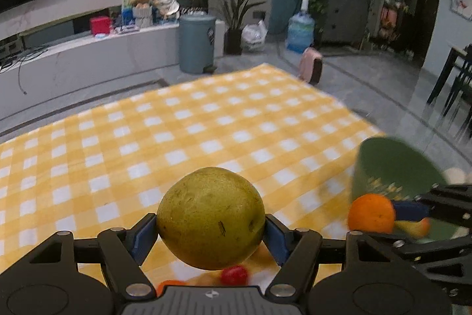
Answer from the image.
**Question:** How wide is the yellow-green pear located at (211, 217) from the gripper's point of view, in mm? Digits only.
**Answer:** 59

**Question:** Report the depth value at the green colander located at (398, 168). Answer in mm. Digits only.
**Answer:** 329

